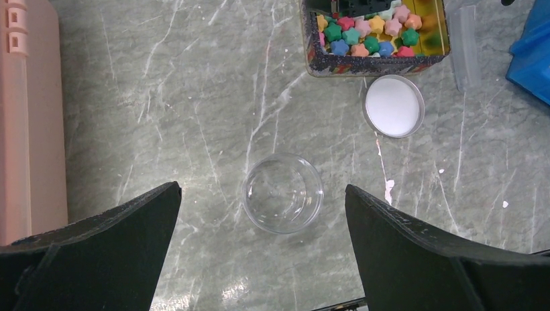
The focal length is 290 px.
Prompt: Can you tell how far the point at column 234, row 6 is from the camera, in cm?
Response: 37.1 centimeters

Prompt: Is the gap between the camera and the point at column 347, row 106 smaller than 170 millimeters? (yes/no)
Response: no

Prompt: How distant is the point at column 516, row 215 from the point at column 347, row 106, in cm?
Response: 28.6 centimeters

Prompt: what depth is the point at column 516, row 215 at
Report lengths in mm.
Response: 403 millimeters

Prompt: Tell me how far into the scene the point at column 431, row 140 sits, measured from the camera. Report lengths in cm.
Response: 39.4 centimeters

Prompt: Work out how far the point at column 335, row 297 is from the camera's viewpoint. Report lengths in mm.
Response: 346 millimeters

